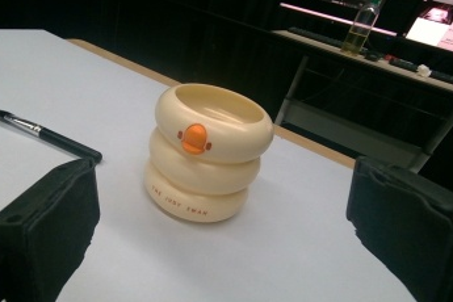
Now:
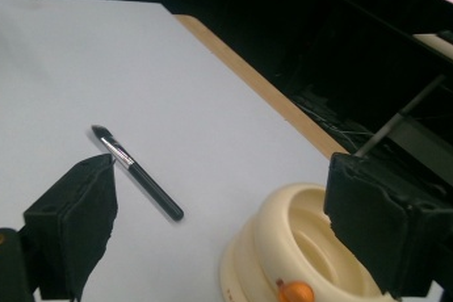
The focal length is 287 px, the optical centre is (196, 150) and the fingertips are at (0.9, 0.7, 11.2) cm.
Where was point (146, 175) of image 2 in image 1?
[59, 135]
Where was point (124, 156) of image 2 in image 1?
[30, 126]
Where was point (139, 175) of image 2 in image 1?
[52, 137]
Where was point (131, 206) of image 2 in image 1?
[48, 160]
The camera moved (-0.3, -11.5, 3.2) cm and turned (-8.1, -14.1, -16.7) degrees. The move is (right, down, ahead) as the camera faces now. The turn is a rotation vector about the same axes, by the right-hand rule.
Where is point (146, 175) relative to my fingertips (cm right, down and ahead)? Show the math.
Same point in image 1: (59, 135)
Lens distortion: small
Without the rotation = (59, 135) rotated by (8.1, 14.1, 16.7) degrees = (150, 70)
Disparity in y = 70 - 175 = -105 px
Pixels from centre = 70 - 150 = -80 px
Depth = (focal length * move down - pixels from centre * move ahead) / disparity = (287 * (-11.5) - (-80) * 3.2) / (-105) = (-3300.5 - (-256)) / (-105) = -3044.5 / (-105) = 29.0 cm
Right of the camera = (x - centre x) * depth / focal length = (146 - 196) * 29.0 / 287 = -5.1 cm
Down from the camera = (y - centre y) * depth / focal length = (175 - 150) * 29.0 / 287 = 2.5 cm
Offset = (right, down, depth) - fingertips = (-5.1, 2.5, 29.0) - (0.9, 0.7, 11.2) = (-6.0, 1.8, 17.8) cm
Between the fingers? no
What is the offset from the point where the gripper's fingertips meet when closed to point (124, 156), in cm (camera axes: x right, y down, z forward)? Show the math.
Same point in image 1: (30, 126)
Lens distortion: small
Without the rotation = (30, 126) rotated by (8.1, 14.1, 16.7) degrees = (128, 55)
Disparity in y = 55 - 156 = -101 px
Pixels from centre = 55 - 150 = -95 px
Depth = (focal length * move down - pixels from centre * move ahead) / disparity = (287 * (-11.5) - (-95) * 3.2) / (-101) = (-3300.5 - (-304)) / (-101) = -2996.5 / (-101) = 29.7 cm
Right of the camera = (x - centre x) * depth / focal length = (124 - 196) * 29.7 / 287 = -7.5 cm
Down from the camera = (y - centre y) * depth / focal length = (156 - 150) * 29.7 / 287 = 0.6 cm
Offset = (right, down, depth) - fingertips = (-7.5, 0.6, 29.7) - (0.9, 0.7, 11.2) = (-8.4, -0.1, 18.5) cm
Between the fingers? no
